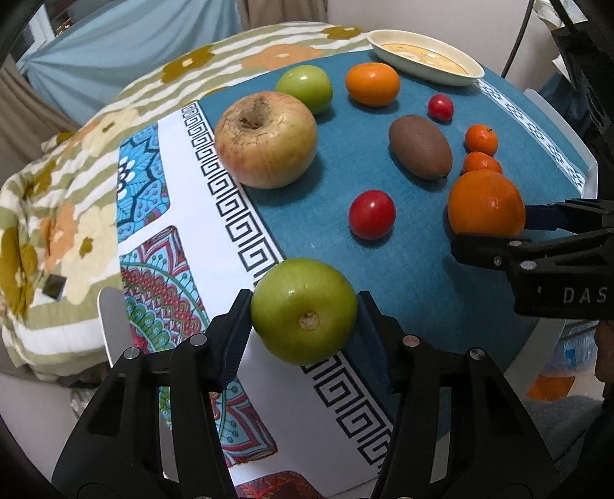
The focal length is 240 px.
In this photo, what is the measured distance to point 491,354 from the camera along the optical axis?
0.355 feet

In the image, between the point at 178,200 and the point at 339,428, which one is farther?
the point at 178,200

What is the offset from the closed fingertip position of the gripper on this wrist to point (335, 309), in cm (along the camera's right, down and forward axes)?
(1.2, -0.4, -3.7)

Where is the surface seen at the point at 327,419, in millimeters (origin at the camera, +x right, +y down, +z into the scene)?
(13, 106, 104)

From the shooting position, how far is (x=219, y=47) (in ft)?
2.496

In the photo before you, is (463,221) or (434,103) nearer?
(463,221)

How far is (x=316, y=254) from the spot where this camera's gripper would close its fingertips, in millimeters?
33

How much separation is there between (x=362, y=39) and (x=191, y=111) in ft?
2.834

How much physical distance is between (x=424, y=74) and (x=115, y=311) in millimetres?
409

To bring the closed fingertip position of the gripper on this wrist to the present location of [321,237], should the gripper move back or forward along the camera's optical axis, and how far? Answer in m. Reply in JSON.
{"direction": "forward", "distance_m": 0.028}

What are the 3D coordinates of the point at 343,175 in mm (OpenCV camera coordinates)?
(30, -47, 180)

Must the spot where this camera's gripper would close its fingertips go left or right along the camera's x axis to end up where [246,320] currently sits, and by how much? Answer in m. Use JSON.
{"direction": "left", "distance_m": 0.026}

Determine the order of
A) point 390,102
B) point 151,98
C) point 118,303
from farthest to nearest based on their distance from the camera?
point 151,98 → point 390,102 → point 118,303

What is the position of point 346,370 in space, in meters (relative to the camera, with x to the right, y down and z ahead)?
(0.024, 0.078, 0.119)

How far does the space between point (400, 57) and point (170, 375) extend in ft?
1.184

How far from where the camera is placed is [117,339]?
105 millimetres

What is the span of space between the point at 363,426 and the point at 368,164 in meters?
0.189

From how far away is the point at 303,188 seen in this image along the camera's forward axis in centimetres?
17.7

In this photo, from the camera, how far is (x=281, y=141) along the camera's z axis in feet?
0.432

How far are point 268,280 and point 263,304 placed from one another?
0.036 feet

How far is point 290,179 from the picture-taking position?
156 millimetres

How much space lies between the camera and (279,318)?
0.088 m

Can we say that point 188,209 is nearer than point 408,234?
No

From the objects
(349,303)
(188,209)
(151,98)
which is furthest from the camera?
(151,98)

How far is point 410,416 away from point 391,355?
2.7cm

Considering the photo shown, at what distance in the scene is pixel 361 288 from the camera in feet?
0.463

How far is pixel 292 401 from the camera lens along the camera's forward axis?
0.365 feet
